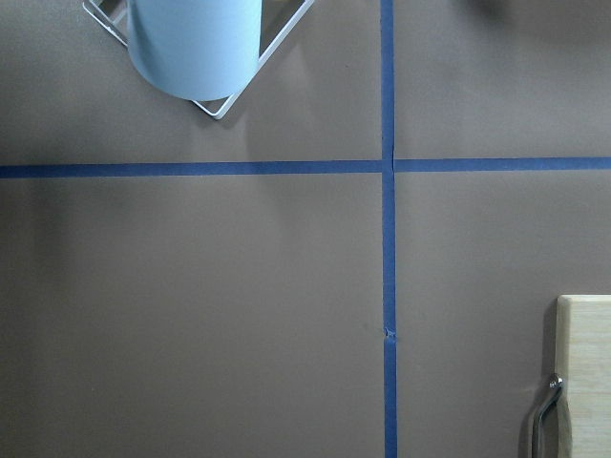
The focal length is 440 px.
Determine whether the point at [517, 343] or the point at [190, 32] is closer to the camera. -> the point at [190, 32]
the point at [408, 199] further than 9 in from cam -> yes
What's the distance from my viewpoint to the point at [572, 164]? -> approx. 13.7 in
